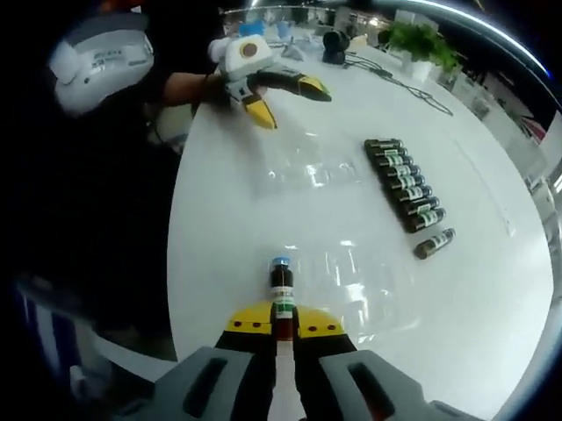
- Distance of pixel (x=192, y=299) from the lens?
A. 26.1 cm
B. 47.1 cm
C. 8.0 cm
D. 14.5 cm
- D
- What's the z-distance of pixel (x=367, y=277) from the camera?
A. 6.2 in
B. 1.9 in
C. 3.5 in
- A
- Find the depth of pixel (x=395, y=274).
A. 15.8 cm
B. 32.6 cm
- A
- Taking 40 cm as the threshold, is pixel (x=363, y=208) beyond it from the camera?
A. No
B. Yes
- A
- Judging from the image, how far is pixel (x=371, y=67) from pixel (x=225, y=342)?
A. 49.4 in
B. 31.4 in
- B
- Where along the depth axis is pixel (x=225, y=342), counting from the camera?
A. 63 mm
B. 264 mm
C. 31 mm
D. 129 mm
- A
